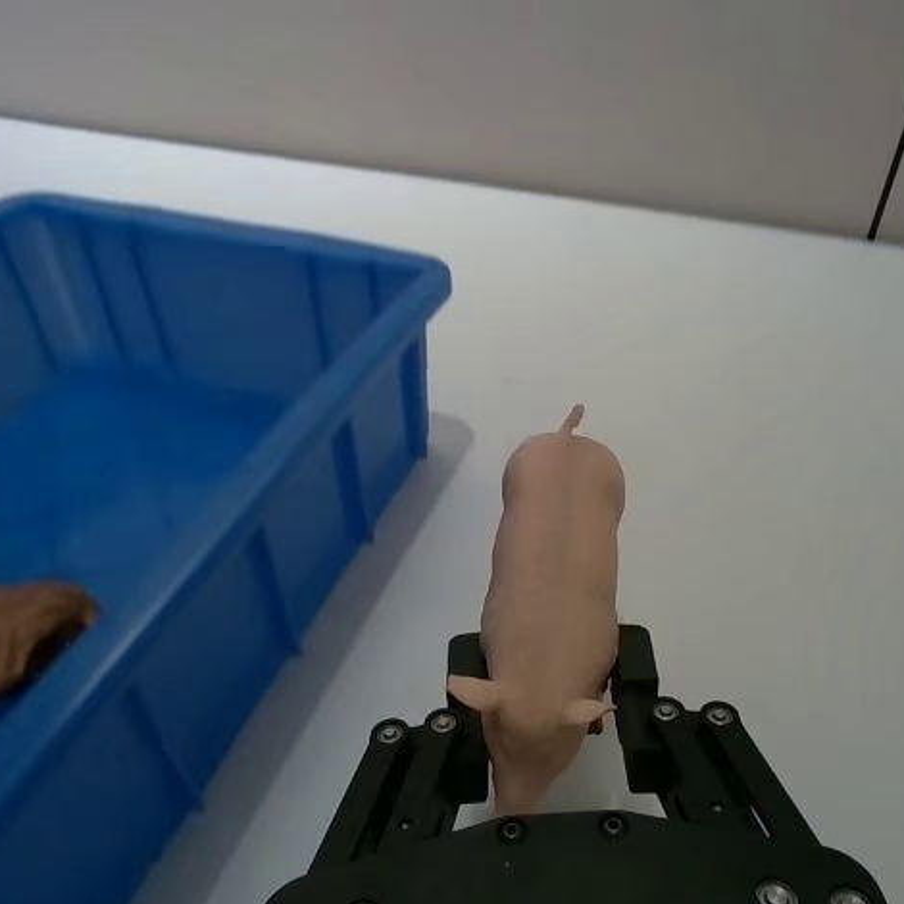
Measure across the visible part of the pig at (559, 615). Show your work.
True span ~ 2.9 cm
Endpoints: (487, 596), (616, 630)
Apparent span = sqrt((616 - 487)**2 + (630 - 596)**2) = 133 px
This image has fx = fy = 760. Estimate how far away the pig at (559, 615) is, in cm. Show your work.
Depth = focal length * true span / apparent span = 760 * 2.9 / 133 = 16.6 cm
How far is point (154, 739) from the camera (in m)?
0.159
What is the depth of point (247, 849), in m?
0.178
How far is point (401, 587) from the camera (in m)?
0.242
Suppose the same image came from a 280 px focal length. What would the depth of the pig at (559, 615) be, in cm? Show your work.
Depth = focal length * true span / apparent span = 280 * 2.9 / 133 = 6.1 cm
